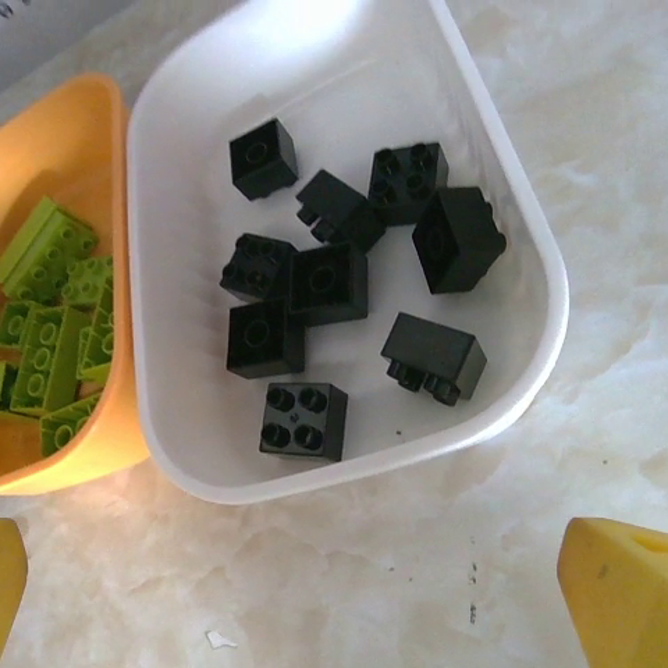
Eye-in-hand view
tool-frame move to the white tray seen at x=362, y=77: Right: 4.1 centimetres; up: 7.2 centimetres; forward: 26.8 centimetres.
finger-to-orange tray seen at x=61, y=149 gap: 36.5 centimetres.
